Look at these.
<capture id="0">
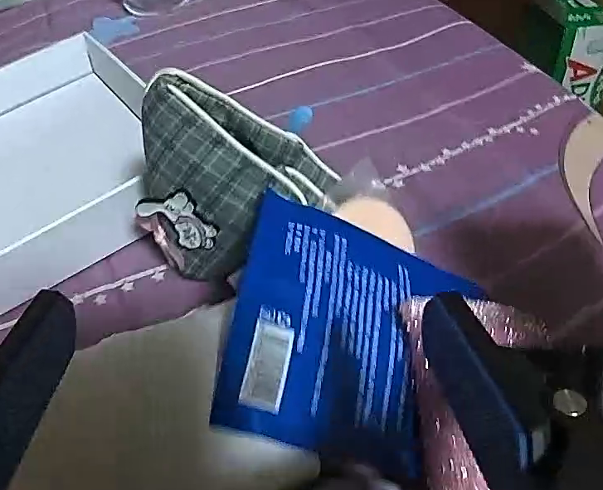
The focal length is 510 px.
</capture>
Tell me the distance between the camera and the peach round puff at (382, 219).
Around 23.0 cm.
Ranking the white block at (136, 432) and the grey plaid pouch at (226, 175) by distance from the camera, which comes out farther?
The grey plaid pouch.
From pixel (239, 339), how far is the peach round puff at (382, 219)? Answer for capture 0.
Around 10.0 cm.
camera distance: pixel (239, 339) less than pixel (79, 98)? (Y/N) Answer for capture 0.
Y.
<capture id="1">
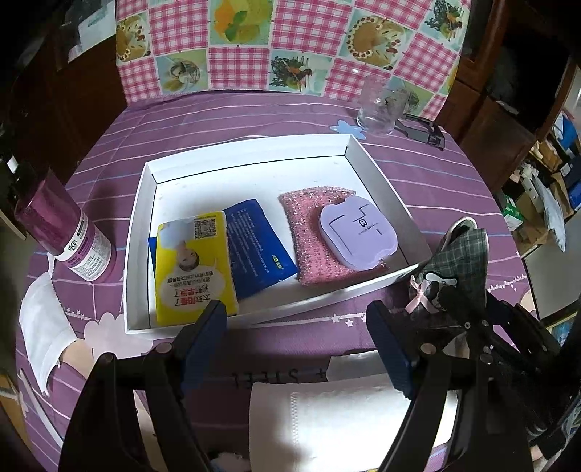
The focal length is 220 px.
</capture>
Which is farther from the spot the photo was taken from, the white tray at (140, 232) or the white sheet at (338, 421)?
The white tray.
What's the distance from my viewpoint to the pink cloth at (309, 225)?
Around 20.8 cm.
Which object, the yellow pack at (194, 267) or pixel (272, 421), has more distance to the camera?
The yellow pack at (194, 267).
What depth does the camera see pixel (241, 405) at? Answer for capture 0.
Around 14.8 cm.
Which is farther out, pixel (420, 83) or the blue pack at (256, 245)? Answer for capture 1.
Pixel (420, 83).
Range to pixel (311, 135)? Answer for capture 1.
Around 25.7 cm.
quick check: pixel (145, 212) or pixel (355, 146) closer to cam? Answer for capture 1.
Pixel (145, 212).
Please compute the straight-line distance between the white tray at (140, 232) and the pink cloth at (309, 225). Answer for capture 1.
Around 16.9 cm.
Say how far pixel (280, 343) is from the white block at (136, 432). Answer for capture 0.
Around 5.4 cm.
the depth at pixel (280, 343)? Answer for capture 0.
Around 16.2 cm.
